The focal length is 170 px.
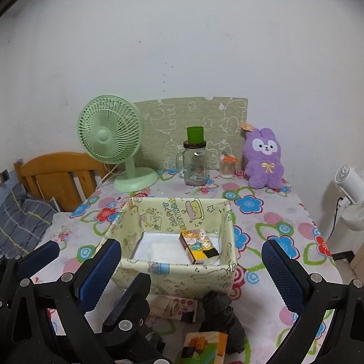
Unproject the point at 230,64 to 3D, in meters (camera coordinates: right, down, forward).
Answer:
(0.163, -0.419, 0.487)

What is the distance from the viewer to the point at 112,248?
9.7cm

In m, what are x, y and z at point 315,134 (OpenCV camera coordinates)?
(0.536, -0.205, 0.529)

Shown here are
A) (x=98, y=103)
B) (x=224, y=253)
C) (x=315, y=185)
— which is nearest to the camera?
(x=224, y=253)

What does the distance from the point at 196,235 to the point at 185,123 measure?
0.440 meters

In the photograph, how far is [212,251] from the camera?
28.3cm

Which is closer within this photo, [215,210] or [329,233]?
[215,210]

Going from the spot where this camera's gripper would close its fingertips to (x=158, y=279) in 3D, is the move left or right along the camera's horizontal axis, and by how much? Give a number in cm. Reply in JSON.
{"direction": "left", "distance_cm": 4.2}

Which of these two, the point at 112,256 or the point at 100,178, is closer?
the point at 112,256

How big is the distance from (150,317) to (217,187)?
16.73 inches

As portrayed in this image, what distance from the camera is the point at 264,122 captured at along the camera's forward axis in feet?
1.840

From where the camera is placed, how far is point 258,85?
50.4 cm

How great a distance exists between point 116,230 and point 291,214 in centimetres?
42.1

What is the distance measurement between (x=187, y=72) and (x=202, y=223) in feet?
1.686

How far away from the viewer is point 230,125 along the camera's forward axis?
1.943 ft

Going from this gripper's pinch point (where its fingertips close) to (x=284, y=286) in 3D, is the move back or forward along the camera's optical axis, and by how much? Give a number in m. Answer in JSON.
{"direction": "back", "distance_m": 0.060}

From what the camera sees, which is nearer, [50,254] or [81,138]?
[50,254]

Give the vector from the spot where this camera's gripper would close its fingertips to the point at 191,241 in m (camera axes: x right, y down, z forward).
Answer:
(0.009, 0.061, 0.168)

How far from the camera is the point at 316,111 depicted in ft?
1.599

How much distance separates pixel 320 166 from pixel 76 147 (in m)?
1.142

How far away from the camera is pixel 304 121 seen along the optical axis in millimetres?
520

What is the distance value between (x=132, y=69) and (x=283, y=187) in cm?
69.7

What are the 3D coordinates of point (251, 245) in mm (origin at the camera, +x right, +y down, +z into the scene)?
(143, 131, 321)

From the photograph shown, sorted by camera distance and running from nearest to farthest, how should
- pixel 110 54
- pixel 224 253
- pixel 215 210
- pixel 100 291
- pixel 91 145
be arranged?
pixel 100 291
pixel 224 253
pixel 215 210
pixel 91 145
pixel 110 54

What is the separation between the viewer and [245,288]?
23.5cm

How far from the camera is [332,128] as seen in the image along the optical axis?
1.625ft

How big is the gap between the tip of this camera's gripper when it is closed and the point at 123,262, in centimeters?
12.6
